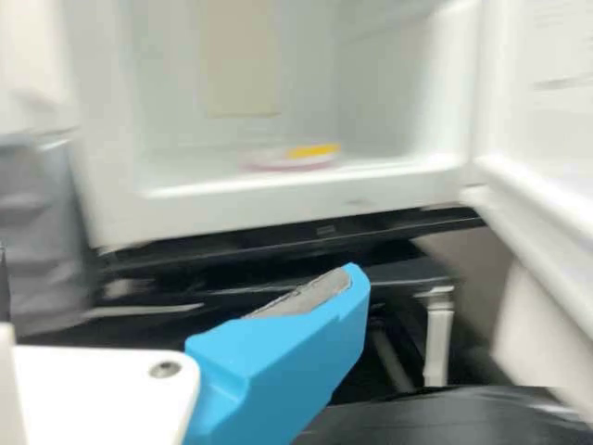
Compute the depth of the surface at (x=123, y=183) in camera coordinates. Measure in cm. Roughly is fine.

Estimated at 28 cm.

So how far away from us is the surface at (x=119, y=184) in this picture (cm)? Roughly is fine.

That's 28 cm.

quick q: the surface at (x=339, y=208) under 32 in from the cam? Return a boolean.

true

